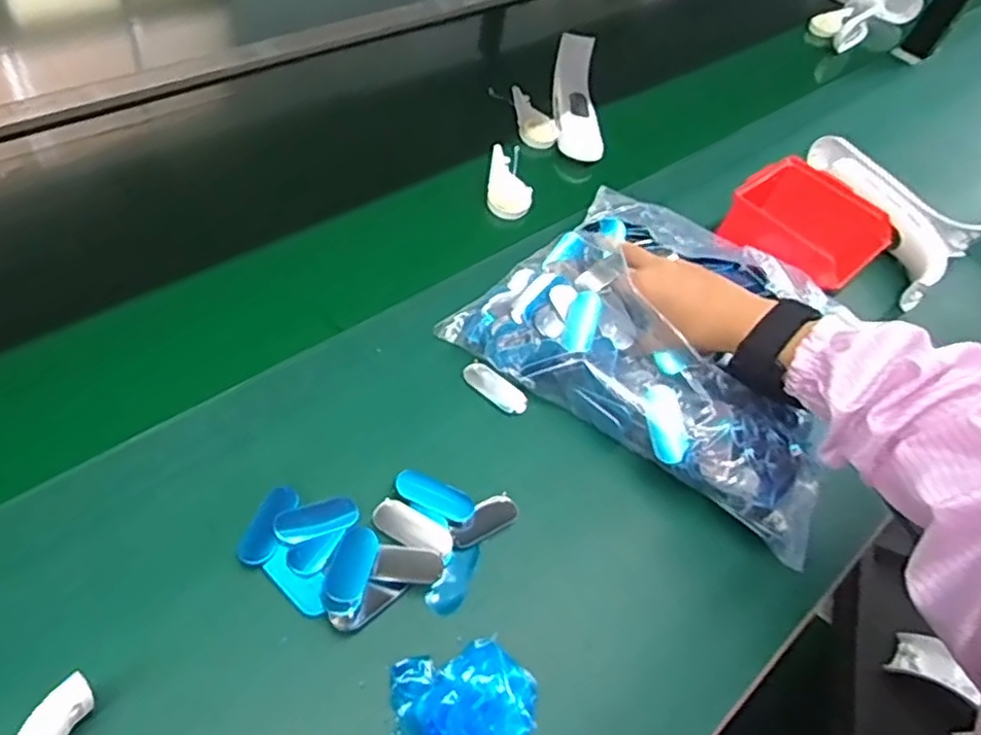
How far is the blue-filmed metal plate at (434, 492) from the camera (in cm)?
48.7
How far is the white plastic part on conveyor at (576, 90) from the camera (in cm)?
82.8
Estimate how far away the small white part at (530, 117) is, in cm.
81.6
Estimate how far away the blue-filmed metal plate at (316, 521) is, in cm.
46.0
